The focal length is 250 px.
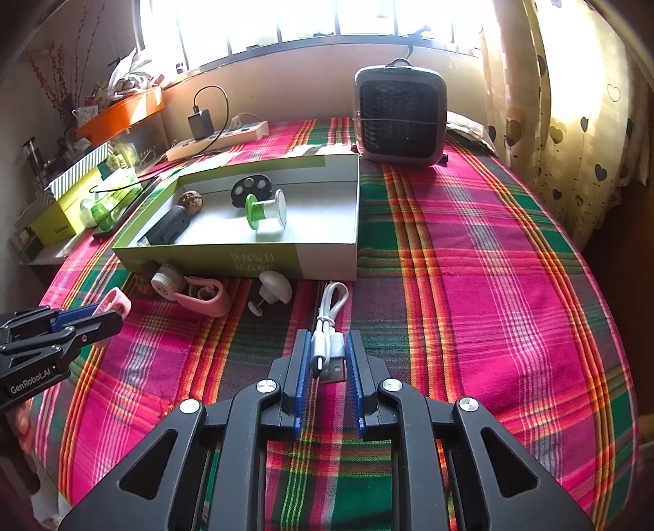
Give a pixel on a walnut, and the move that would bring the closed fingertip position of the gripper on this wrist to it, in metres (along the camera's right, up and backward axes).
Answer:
[191, 201], offset (-0.153, 0.119, -0.120)

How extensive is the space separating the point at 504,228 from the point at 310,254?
0.642ft

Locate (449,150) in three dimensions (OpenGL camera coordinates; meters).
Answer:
(0.207, 0.206, -0.345)

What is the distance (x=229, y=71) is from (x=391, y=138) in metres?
0.518

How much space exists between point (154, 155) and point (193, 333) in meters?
0.661

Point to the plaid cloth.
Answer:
(470,266)

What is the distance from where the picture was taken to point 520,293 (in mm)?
152

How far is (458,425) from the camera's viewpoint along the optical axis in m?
0.057

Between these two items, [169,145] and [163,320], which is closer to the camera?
[163,320]

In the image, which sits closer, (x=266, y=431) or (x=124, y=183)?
(x=266, y=431)

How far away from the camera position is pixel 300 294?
17.4 cm

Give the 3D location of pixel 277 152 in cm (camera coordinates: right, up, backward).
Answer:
(-7.7, 19.5, -36.8)

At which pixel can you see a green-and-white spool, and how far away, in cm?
(266,210), 21.1 cm

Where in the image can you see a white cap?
(166, 282)

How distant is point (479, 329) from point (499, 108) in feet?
1.578

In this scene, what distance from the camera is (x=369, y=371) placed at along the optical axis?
0.084 m

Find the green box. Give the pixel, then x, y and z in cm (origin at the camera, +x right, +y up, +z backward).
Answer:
(229,262), at (-7.0, 0.9, -17.6)

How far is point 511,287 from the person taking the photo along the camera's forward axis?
0.513 ft

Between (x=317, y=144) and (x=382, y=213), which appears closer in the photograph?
(x=382, y=213)

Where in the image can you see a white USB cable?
(329, 327)

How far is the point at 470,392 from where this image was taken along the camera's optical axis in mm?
112

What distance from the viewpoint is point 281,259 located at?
0.167 metres

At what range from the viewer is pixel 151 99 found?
0.420 metres
